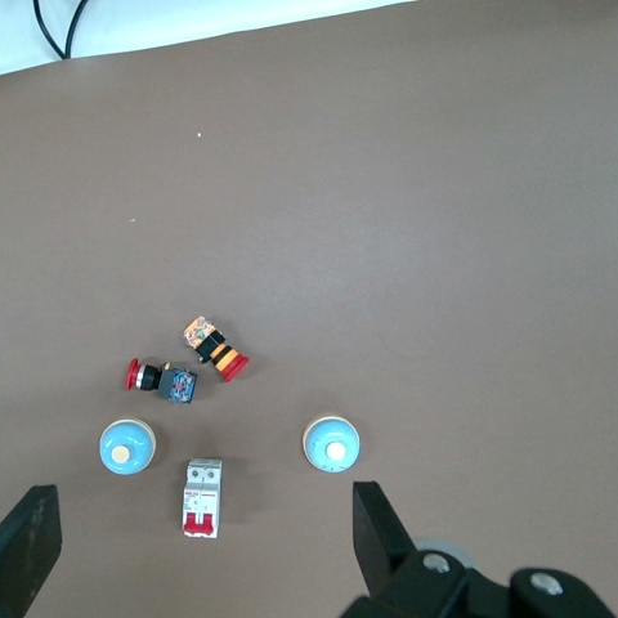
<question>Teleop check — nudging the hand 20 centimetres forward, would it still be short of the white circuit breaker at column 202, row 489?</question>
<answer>Yep.</answer>
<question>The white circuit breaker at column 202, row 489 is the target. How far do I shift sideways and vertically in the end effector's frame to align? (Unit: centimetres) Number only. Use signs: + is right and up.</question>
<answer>[-2.4, -17.2]</answer>
